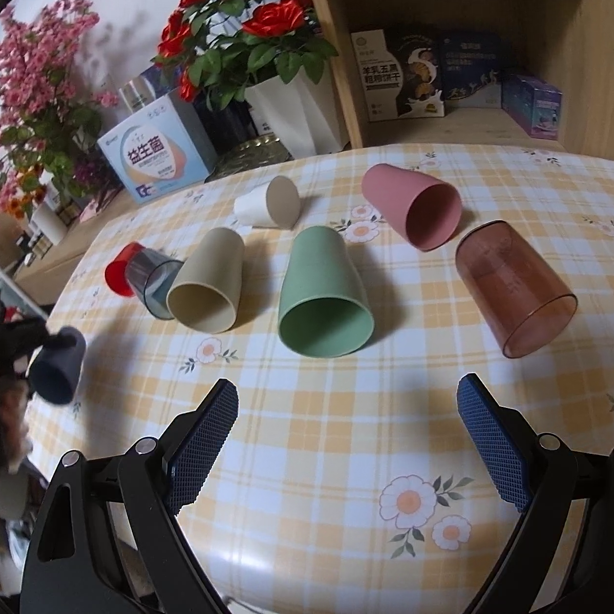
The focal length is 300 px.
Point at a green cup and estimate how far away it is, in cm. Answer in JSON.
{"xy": [326, 319], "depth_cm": 26.6}
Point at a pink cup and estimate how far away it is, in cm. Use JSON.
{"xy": [424, 218], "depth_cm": 31.1}
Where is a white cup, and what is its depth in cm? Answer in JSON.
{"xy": [272, 204], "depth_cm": 33.0}
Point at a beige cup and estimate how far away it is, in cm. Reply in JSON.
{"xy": [204, 275], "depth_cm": 25.0}
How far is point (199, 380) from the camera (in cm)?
26.2
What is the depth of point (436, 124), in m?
0.535
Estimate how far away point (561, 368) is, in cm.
19.4
